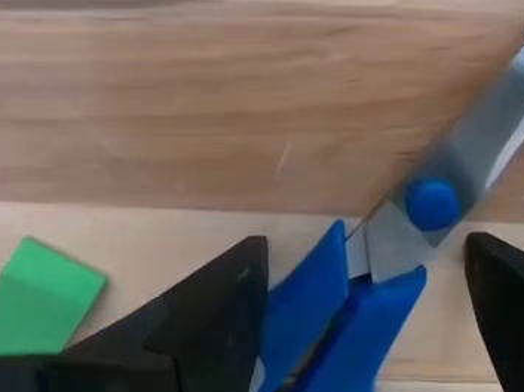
pre-approach fingertip alignment for the green eraser = 79 mm to the left, then 12 mm down
Fingers up or down in cam image for the blue scissors = down
the blue scissors lateral offset from jaws = 8 mm to the left
camera depth of the blue scissors = 111 mm
